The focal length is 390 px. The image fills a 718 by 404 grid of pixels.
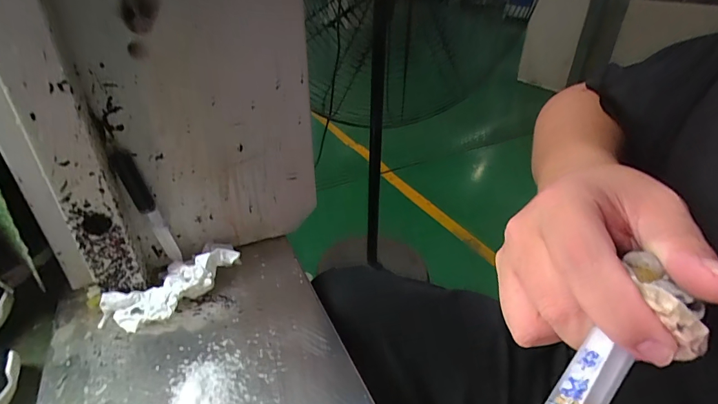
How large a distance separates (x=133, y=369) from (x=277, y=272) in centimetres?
15.5

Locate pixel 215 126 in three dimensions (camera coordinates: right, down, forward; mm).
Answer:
(-138, -73, 380)

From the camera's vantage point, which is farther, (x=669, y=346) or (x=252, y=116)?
(x=252, y=116)

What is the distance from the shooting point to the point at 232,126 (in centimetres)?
38.7

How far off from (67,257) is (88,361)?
4.14 inches

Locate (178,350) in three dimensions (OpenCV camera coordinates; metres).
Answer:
(-0.157, 0.129, 0.343)

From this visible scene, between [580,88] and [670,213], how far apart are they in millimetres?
224

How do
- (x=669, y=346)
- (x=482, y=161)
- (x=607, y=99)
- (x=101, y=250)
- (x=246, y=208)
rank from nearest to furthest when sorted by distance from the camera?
(x=669, y=346)
(x=607, y=99)
(x=101, y=250)
(x=246, y=208)
(x=482, y=161)

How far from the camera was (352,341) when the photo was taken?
0.397m

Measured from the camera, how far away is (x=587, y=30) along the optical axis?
2419 mm

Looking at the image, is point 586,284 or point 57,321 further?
point 57,321

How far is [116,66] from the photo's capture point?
322 mm

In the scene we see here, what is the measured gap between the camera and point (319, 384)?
31.9cm

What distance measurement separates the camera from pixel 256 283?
418 millimetres

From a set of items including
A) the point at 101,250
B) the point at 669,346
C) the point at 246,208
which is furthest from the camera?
the point at 246,208

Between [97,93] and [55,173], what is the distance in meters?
0.072

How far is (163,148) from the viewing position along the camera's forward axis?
0.370m

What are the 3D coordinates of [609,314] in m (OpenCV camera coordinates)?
(0.088, 0.040, 0.140)

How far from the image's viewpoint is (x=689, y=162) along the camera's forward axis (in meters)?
0.222

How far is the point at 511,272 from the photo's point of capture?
19.9 centimetres

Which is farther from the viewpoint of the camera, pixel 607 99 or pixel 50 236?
pixel 50 236

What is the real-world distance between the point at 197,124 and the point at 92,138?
88mm

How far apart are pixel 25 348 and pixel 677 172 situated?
21.79 inches
